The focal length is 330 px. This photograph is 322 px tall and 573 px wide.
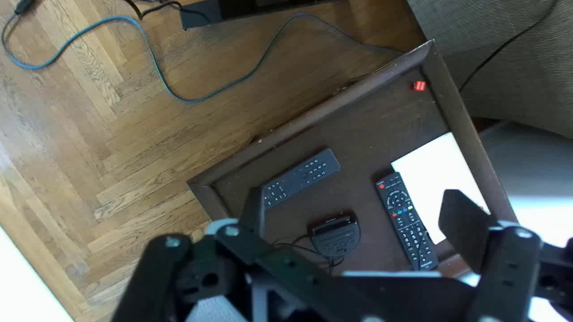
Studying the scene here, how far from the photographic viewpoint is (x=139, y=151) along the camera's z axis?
1308 mm

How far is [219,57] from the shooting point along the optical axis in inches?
47.96

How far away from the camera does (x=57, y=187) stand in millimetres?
1346

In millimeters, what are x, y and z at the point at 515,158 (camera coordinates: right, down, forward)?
(690, -12, 1005)

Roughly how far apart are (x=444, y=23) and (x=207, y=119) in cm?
87.2

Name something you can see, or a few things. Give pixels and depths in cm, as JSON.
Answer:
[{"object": "dice", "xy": [419, 86], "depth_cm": 59.2}, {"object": "cream paper sheet", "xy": [436, 179], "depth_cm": 63.1}]

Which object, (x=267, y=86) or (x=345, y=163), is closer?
(x=345, y=163)

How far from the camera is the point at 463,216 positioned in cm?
13.9

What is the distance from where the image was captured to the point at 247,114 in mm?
1275

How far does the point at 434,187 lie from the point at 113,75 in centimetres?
117.3

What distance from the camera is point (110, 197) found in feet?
4.453

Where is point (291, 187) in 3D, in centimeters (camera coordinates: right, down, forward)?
(0.4, 4.6, 61.6)

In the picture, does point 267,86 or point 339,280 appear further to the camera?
point 267,86

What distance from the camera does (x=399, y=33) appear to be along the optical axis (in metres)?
1.211

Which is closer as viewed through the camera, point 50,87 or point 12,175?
point 50,87

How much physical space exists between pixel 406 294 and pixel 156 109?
1.318 meters

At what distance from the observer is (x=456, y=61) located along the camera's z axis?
1.032m

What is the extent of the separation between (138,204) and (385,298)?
1446 mm
